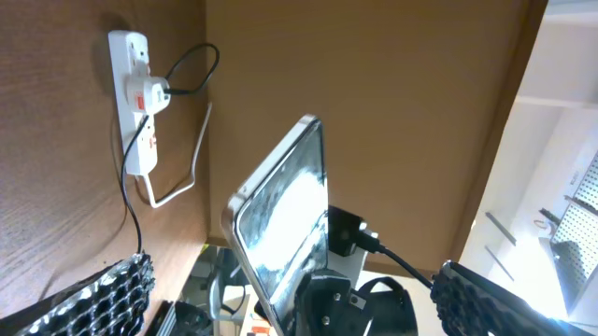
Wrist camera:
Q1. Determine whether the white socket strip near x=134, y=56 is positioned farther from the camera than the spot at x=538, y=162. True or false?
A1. false

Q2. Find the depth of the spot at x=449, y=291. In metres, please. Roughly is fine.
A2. 0.09

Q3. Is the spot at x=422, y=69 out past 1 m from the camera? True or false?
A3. false

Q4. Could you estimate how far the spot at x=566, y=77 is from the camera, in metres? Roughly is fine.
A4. 1.87

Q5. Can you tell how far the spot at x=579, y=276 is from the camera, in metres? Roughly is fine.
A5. 1.77

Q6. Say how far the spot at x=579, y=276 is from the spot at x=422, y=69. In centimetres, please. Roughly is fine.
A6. 190

